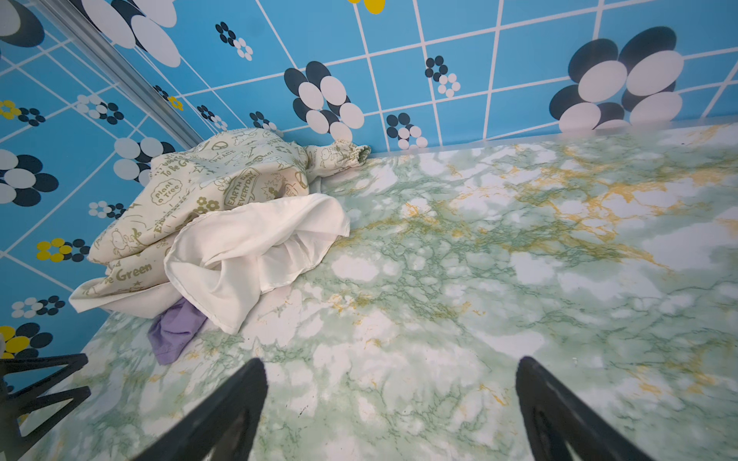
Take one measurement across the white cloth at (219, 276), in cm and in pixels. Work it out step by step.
Actual span: about 15.7 cm
Opposite edges: (188, 224), (244, 319)
Apparent span = sqrt((244 - 188)^2 + (319 - 224)^2) = 110 px
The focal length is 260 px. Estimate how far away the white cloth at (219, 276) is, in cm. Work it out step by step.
Depth = focal length * actual span / apparent span = 260 * 15.7 / 110 = 37.1 cm
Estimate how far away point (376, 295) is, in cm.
35.5
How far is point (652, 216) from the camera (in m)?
0.295
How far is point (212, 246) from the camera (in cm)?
39.3
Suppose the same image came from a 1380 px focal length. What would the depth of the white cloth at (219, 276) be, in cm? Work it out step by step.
Depth = focal length * actual span / apparent span = 1380 * 15.7 / 110 = 197.0 cm
